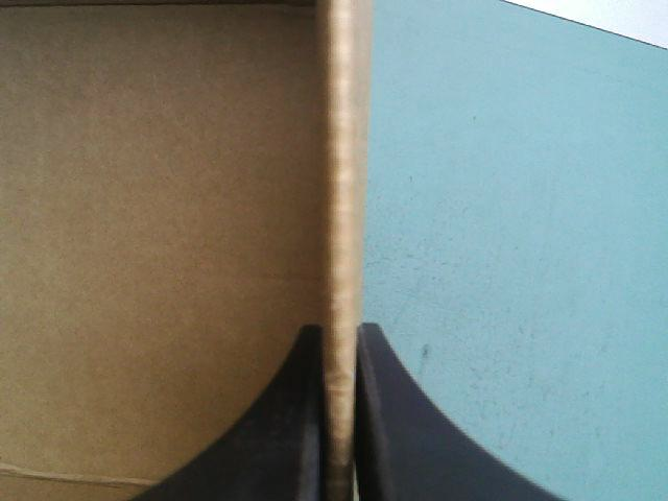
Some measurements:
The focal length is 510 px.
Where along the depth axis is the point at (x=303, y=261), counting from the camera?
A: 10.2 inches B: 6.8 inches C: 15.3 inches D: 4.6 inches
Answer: B: 6.8 inches
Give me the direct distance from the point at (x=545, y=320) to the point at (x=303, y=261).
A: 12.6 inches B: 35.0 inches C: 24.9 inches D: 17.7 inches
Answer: A: 12.6 inches
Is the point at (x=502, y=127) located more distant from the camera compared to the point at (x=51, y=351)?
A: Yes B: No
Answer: A: Yes
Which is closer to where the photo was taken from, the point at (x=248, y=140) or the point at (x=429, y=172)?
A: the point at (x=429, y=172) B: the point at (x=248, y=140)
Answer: B: the point at (x=248, y=140)
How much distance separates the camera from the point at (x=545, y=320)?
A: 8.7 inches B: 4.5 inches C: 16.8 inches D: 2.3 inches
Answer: C: 16.8 inches
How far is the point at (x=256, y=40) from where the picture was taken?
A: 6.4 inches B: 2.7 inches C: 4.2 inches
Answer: A: 6.4 inches
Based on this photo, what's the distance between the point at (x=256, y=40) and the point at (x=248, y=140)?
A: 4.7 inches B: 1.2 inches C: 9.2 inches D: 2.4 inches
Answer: B: 1.2 inches
